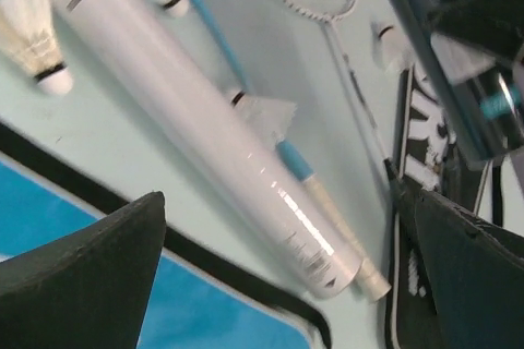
<question>When the gripper slides sideways to push the white shuttlecock at [13, 25], which side of the gripper leads, right or left, from the camera's view?
(A) right
(B) left</question>
<answer>B</answer>
<question>If the white shuttlecock at [13, 25] were pushed directly toward the centre of the photo, which way would it move in the image, right or left?
(A) left
(B) right</question>
<answer>B</answer>
